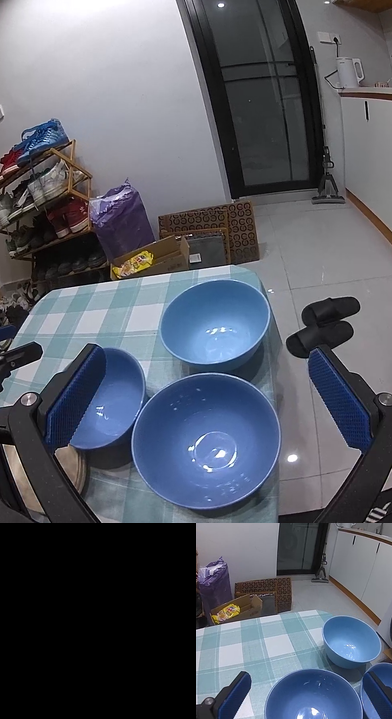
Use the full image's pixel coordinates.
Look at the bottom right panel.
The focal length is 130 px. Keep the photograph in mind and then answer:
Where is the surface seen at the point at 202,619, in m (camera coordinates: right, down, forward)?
(-0.775, -0.032, 0.943)

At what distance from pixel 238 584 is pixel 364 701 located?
1.11 meters

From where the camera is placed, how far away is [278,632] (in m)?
0.43

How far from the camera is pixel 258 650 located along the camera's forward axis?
0.37 metres

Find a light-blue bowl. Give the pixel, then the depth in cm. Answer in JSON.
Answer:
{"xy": [351, 641], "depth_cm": 39.1}

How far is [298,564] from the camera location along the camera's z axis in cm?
179.9

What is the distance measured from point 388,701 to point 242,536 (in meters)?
1.12

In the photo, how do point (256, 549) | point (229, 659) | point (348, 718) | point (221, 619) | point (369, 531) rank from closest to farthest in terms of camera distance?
point (348, 718) < point (229, 659) < point (221, 619) < point (256, 549) < point (369, 531)

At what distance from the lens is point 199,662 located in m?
0.32

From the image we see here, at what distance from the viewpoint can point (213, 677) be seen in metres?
0.29

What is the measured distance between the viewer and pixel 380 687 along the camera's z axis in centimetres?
7.0

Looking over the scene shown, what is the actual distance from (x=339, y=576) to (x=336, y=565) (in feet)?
0.59

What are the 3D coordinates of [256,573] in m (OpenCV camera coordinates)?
(-0.320, -0.400, 1.052)

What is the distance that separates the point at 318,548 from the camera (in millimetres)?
1669

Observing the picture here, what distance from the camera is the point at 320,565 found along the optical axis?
5.948 ft

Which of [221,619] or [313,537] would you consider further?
[313,537]

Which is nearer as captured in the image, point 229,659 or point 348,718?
point 348,718
